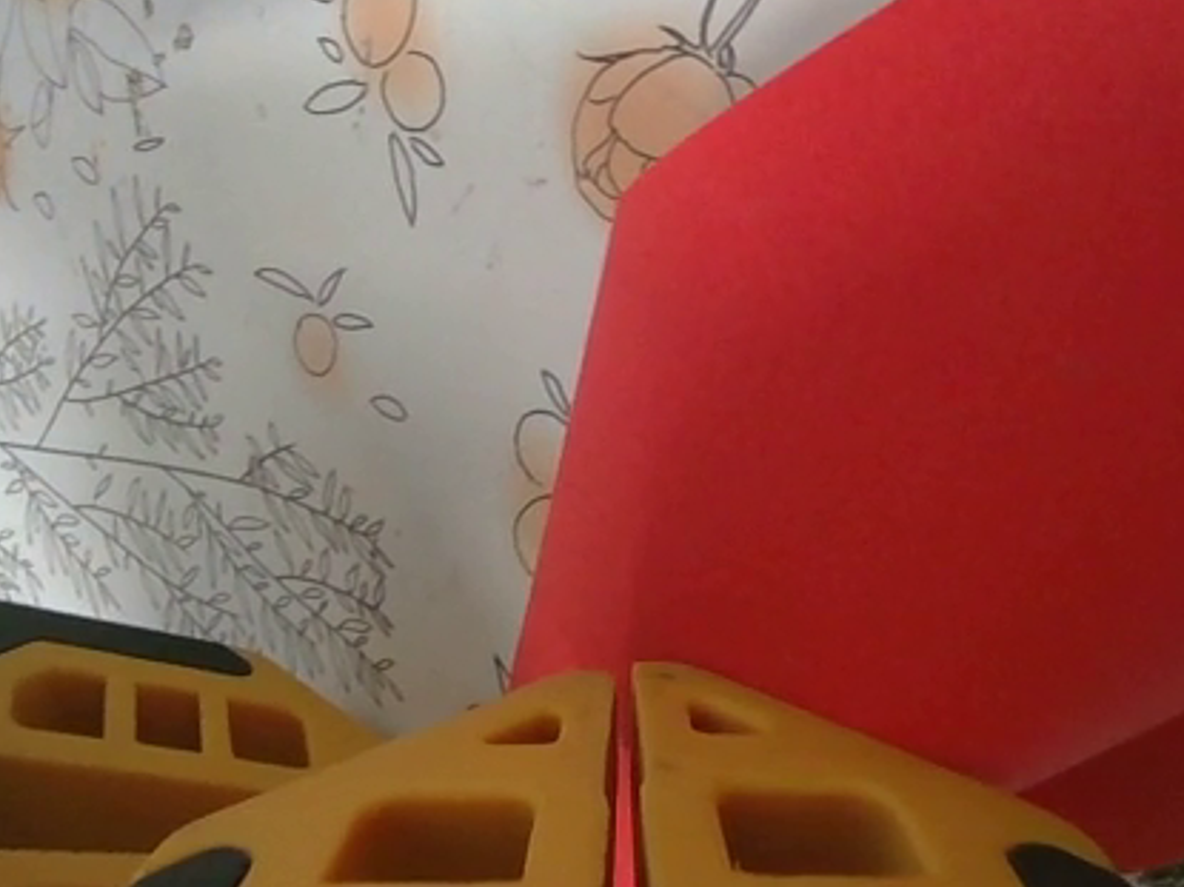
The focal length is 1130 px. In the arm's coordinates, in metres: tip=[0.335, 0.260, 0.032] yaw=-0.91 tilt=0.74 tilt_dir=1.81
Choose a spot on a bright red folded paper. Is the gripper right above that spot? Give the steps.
Bright red folded paper: pixel (1074, 289)
Spot straight below the gripper: (743, 648)
Error right in the image ≈ 0.033 m
Error up in the image ≈ 0.040 m
Image right, in the arm's axes = (cos(yaw), sin(yaw)) = (cos(-0.91), sin(-0.91)) = (0.614, -0.790)
Image up, in the arm's axes = (-sin(yaw), cos(yaw)) = (0.790, 0.614)
Move = error right × image right + error up × image up = 0.033 × (0.614, -0.790) + 0.040 × (0.790, 0.614) = (0.052, -0.002) m
New position = tip + move = (0.335, 0.260) + (0.052, -0.002) = (0.387, 0.258) m
Length of the move = √(0.052² + (-0.002)²) = 0.052 m
Lined up (within 0.02 m)? 0.052 ≥ 0.02, so no
